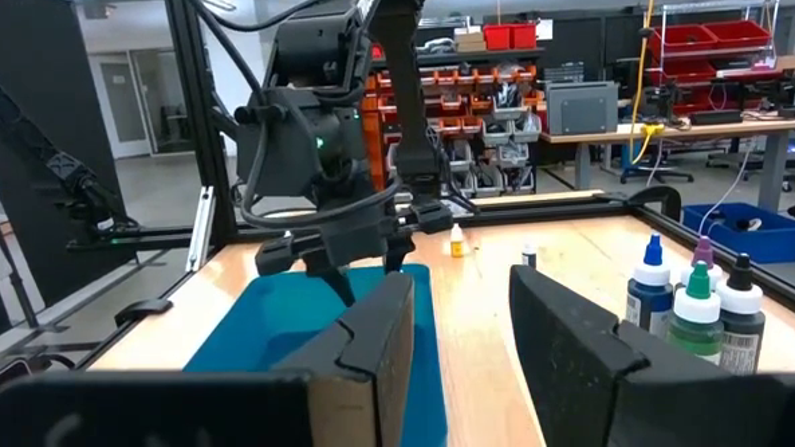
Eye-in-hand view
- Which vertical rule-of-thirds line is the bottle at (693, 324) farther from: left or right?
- left
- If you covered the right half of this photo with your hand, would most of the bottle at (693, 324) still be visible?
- no
